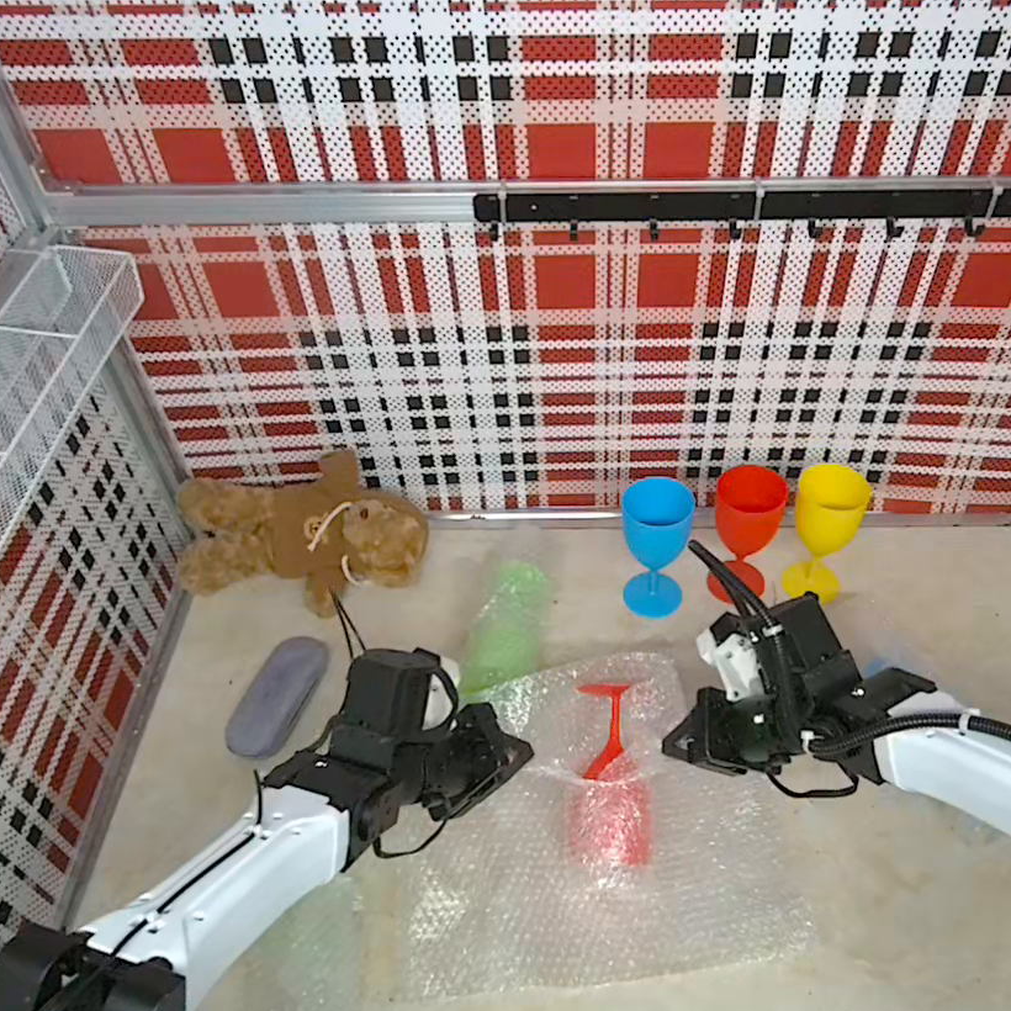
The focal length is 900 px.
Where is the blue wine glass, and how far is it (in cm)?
(652, 594), 114.6 cm
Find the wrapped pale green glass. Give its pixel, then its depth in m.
(318, 953), 0.787 m
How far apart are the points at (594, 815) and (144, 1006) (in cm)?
46.4
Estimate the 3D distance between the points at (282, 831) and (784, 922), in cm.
49.2
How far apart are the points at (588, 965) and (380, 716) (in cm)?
34.4
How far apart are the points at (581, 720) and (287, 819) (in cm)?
36.6
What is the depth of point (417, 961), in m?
0.828
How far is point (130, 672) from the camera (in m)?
1.109
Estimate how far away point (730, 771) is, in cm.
80.8
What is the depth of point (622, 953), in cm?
84.9
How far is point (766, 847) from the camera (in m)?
0.893
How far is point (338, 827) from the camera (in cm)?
59.7
